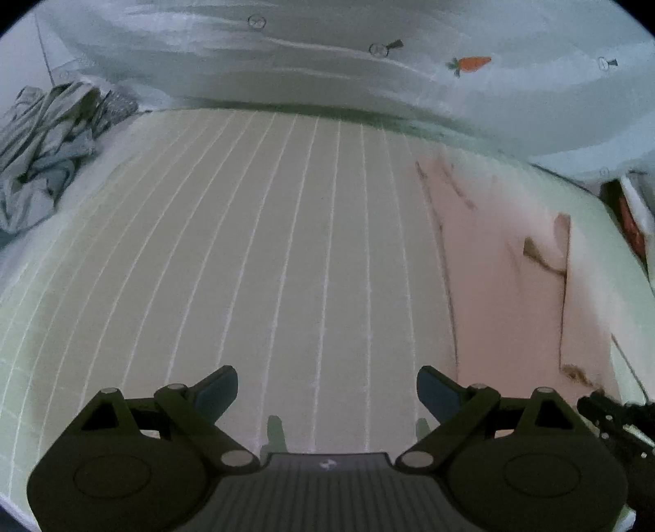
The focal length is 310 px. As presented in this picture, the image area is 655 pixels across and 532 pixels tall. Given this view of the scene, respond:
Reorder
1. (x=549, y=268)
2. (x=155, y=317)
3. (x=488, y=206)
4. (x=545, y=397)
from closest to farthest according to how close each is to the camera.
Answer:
1. (x=545, y=397)
2. (x=155, y=317)
3. (x=549, y=268)
4. (x=488, y=206)

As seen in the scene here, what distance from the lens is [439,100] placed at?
0.391m

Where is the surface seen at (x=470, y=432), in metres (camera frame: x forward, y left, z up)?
(0.065, -0.037, -0.036)

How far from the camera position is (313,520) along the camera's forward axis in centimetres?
4.1

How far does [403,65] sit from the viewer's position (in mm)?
343

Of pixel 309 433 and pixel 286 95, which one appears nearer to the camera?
pixel 309 433

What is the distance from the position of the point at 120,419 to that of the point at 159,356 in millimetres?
156

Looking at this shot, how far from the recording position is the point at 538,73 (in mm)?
290

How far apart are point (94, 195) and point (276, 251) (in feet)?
0.919

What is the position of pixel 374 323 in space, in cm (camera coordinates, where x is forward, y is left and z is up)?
(24.0, -3.9, -2.6)

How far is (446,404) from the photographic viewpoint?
10.2 centimetres

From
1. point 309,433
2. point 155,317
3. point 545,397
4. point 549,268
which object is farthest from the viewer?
point 549,268

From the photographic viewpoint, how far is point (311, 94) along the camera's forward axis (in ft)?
1.379

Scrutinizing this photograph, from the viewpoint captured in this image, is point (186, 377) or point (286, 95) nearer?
point (186, 377)

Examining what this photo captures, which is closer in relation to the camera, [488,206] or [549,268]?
[549,268]

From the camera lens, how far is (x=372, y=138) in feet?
1.408

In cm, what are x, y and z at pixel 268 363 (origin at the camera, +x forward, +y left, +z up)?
(21.3, 4.1, -5.1)

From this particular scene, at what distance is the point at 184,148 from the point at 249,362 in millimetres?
341

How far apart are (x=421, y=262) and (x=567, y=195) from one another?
0.483 m

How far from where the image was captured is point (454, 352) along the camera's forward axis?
0.761ft

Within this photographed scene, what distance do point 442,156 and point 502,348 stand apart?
0.337m

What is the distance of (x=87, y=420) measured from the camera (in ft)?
0.199

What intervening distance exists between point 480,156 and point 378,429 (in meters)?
0.503
